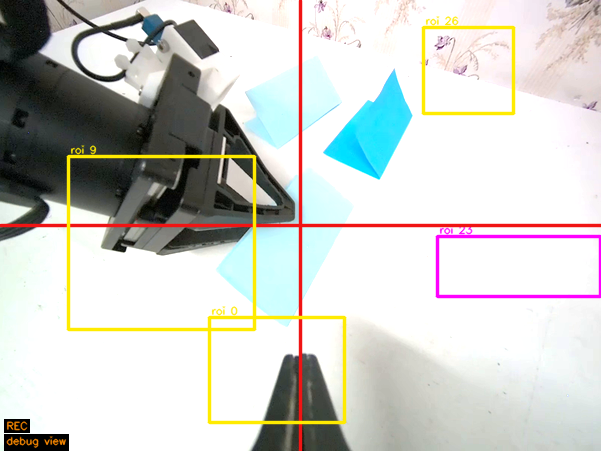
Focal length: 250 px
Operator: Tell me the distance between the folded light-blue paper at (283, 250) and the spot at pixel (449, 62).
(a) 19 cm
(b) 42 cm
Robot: (b) 42 cm
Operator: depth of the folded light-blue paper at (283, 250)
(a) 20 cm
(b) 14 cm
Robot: (a) 20 cm
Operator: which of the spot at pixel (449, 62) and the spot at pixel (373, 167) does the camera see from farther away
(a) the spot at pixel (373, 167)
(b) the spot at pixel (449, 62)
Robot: (b) the spot at pixel (449, 62)
